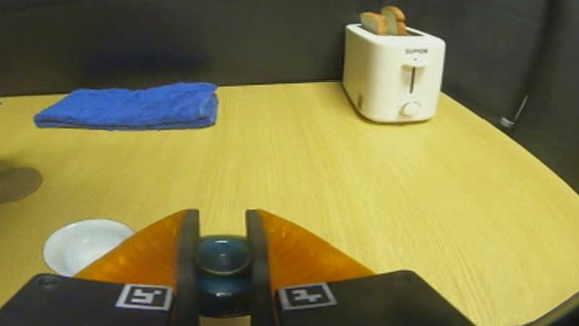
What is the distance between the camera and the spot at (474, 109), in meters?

0.825 m from the camera.

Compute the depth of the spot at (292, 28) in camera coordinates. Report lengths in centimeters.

Depth: 59.8 cm.

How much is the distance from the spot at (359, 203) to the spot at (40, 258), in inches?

About 14.4 in.

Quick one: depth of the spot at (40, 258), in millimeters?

Depth: 259 mm.

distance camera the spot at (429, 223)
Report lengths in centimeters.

Looks like 34.7 cm.

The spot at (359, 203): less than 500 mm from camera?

yep

